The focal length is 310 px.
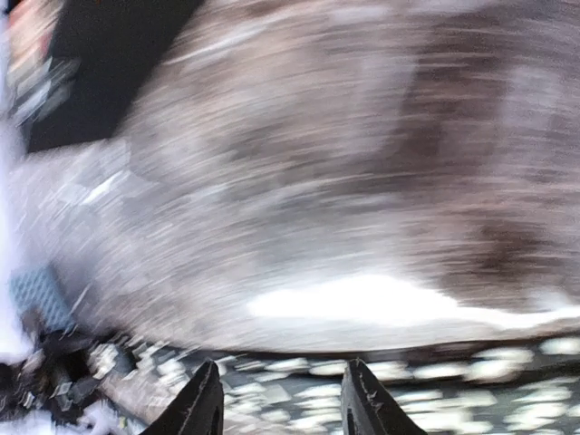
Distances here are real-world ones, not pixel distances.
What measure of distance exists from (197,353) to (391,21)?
0.824ft

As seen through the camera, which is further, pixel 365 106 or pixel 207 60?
pixel 207 60

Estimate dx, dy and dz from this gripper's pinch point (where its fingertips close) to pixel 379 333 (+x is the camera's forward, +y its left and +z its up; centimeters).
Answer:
(3.9, -4.5, -0.1)

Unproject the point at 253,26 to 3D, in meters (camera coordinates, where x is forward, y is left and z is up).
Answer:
(0.122, 0.013, 0.087)

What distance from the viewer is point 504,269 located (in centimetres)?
9.5

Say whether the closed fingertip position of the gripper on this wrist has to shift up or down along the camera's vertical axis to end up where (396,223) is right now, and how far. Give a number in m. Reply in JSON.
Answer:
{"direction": "up", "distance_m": 0.050}

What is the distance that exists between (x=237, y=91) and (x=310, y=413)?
0.643 ft

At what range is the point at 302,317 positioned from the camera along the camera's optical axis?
0.509 ft

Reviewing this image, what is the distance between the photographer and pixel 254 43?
0.410 feet

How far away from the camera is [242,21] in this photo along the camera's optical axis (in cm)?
12.4

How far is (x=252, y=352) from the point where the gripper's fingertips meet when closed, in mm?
102

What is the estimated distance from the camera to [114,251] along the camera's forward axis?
0.260 metres

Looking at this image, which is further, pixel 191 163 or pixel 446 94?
pixel 191 163

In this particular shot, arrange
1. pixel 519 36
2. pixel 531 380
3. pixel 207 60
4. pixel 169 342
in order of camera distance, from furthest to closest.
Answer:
pixel 169 342
pixel 207 60
pixel 531 380
pixel 519 36

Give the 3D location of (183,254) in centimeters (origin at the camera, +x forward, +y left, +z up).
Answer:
(19.6, 6.5, -2.4)

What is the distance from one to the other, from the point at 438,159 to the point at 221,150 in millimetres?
102

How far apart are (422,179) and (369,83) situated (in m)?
0.041

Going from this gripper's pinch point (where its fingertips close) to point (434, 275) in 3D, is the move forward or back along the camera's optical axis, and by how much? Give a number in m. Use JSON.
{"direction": "forward", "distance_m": 0.018}

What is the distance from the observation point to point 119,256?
257mm

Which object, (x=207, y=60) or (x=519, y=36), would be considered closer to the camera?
(x=519, y=36)

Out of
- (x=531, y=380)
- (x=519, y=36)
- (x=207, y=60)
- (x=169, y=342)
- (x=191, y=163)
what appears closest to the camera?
(x=519, y=36)

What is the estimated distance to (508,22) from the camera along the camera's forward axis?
70mm

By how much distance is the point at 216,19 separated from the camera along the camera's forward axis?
13.1cm

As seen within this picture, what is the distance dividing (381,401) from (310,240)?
82 mm

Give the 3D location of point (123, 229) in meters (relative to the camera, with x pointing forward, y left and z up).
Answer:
(0.237, 0.132, -0.010)

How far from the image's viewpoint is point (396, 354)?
130mm

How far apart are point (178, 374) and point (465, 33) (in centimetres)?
32.6
